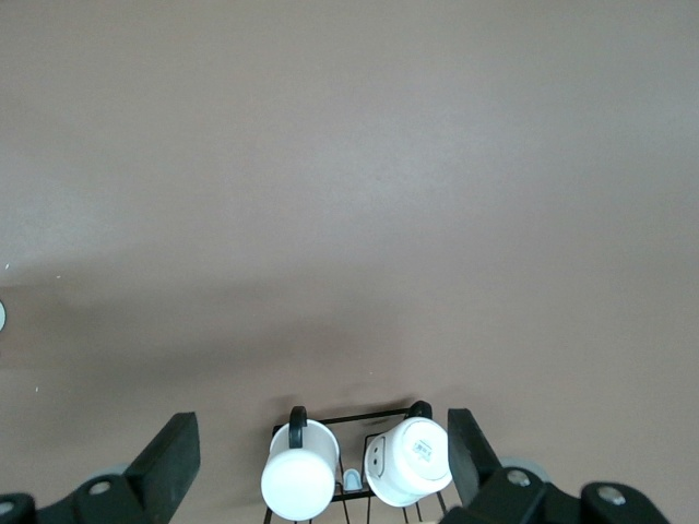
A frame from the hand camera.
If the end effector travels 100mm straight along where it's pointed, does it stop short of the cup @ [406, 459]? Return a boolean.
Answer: True
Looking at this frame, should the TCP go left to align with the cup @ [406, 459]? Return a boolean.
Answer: False
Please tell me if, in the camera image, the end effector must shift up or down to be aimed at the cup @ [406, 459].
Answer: Move down in the image.
